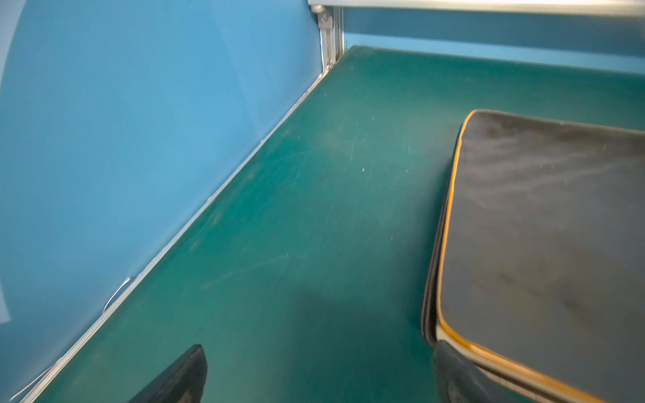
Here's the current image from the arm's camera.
Which sits closer to the camera, the point at column 475, row 56 or the square plates seen at column 545, row 244, in this frame?
Answer: square plates seen at column 545, row 244
Which sits closer to the camera, the point at column 532, row 30 or the point at column 585, row 198, in this frame?
Answer: point at column 585, row 198
For this image, determine the depth of the point at column 348, row 328. [cm] Leave out the unit.
Answer: 16.3
Tell me how far into the scene the point at column 461, row 256 sits, measured from the camera. [cm] Leave out the unit.
Answer: 14.3
What's the distance to the point at column 547, row 198 from the camera position, in cm? Leave out the unit.
Answer: 15.9
What distance is the point at column 403, row 379 from the camera at, in cm? Leave out the unit.
Answer: 14.4
distance from the point at column 532, row 30 to the square plates seen at column 545, row 244, in cm? Leave out the unit.
Answer: 29.9
